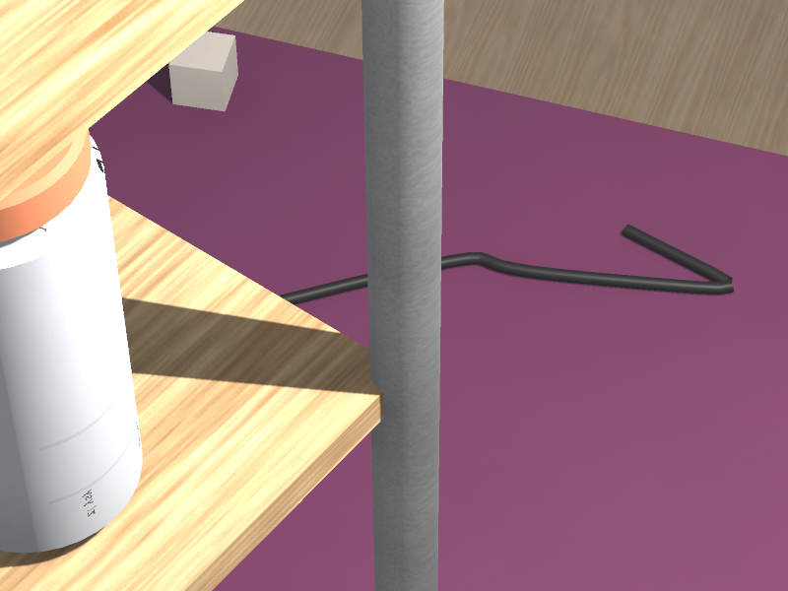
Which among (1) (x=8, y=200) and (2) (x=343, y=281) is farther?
(2) (x=343, y=281)

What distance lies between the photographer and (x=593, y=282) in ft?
3.481

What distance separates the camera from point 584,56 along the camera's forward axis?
243.1 centimetres

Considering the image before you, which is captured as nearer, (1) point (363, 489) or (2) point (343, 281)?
(1) point (363, 489)

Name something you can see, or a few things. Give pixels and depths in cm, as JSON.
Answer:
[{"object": "cube", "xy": [205, 72], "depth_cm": 112.1}]

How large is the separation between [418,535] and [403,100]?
19.5cm

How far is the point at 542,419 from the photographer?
1.015 meters

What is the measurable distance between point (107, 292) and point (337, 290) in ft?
1.351

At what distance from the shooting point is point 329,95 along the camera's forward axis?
1144mm

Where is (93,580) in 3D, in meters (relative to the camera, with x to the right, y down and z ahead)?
(-0.086, 0.081, 0.699)

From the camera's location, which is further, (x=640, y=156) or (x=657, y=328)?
(x=640, y=156)

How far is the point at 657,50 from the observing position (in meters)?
2.436

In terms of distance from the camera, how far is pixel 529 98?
3.745 feet

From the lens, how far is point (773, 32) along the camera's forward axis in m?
2.453

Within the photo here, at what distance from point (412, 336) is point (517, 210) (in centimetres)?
37.9

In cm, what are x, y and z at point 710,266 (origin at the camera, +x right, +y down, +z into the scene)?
(13.7, -1.3, 106.4)

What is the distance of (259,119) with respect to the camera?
1.134 m
